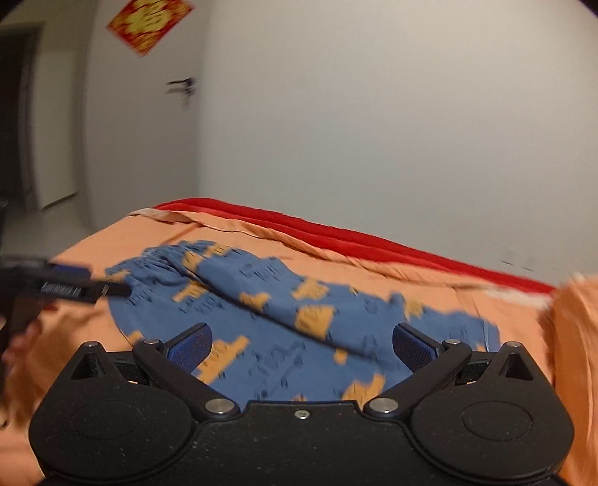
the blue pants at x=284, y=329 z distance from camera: 35.6 centimeters.
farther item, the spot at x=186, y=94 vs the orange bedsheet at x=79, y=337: The spot at x=186, y=94.
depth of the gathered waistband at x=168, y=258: 39.9 centimeters.
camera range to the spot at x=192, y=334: 10.9 centimeters.
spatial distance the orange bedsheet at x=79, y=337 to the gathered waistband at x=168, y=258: 18.9 centimeters.
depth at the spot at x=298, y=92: 134.6 centimeters.
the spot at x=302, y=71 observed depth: 128.3 centimeters.
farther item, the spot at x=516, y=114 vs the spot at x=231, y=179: The spot at x=231, y=179.
